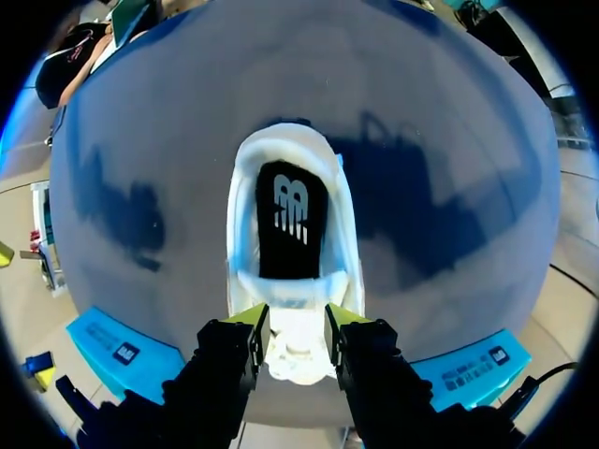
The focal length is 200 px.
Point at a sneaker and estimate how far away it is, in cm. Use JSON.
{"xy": [292, 243], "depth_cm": 16.7}
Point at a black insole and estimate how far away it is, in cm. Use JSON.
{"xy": [292, 196], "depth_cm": 16.1}
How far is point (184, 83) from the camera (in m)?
0.177
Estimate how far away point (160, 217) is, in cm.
22.1
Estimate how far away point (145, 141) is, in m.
0.198
